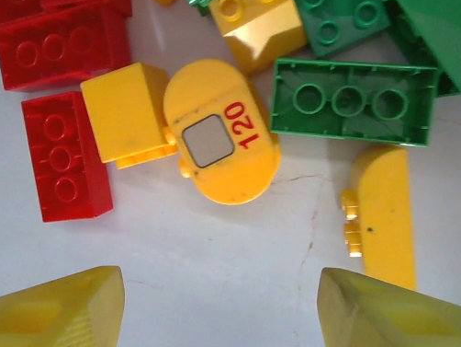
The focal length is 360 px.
Lateral offset, tool tip to the yellow brick at <256, 17> (centimetres)? Leave out the unit. Use signs: + is left. -> -1.4
sideways + vertical offset from gripper axis to the chunky green plastic brick at <372, 102>
Measure in centimetres. Leave out the unit. Positive means left and down. -> (-6.1, -2.6)
The chunky green plastic brick at <372, 102>: how far in front of the fingers, along the direction the hand points (centimetres)? Leave out the unit. -> 7.2
Is the yellow brick at <256, 17> still farther away than 17 cm along the line the tool tip is pointing? -> No
